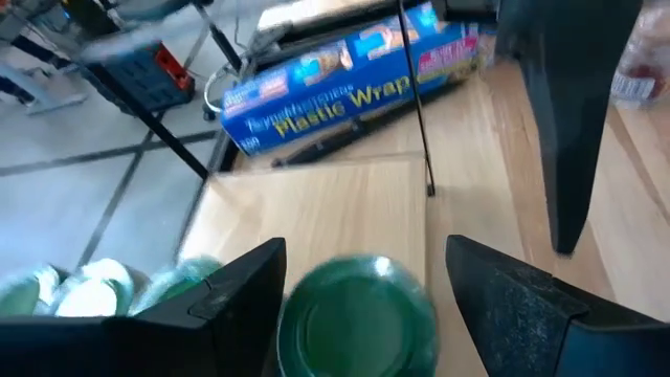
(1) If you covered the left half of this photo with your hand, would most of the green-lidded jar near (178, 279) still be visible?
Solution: no
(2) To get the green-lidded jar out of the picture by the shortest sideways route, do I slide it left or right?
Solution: left
